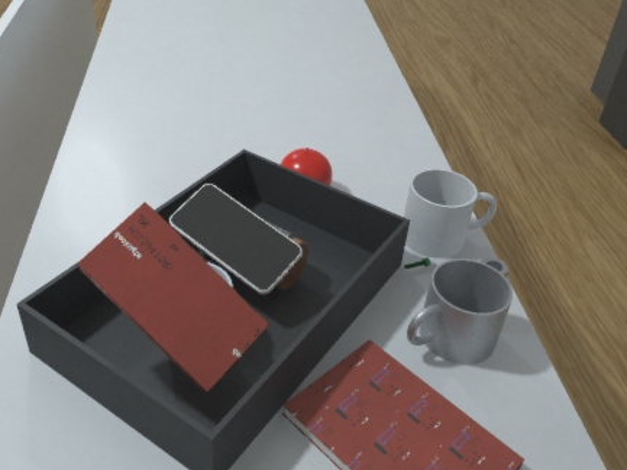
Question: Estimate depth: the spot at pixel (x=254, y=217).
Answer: ~77.8 centimetres

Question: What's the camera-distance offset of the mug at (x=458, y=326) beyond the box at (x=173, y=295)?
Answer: ~9.3 centimetres

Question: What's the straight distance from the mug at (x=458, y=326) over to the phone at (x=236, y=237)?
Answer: ~26.5 centimetres

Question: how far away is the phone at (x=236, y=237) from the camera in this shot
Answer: ~76.3 centimetres

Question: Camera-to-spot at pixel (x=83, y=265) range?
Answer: ~60.1 centimetres

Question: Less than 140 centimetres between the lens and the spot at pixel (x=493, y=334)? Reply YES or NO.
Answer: YES

